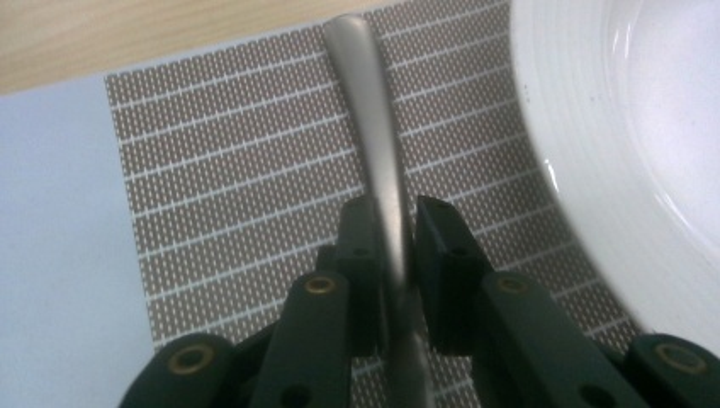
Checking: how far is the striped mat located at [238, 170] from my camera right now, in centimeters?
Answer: About 11.6 centimeters.
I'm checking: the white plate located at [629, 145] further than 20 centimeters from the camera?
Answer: No.
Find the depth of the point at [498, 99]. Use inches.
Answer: About 4.9 inches.
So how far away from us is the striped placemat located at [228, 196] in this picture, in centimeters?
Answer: About 11.4 centimeters.
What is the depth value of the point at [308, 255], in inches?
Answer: About 4.3 inches.
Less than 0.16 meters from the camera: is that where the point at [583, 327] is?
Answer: Yes.
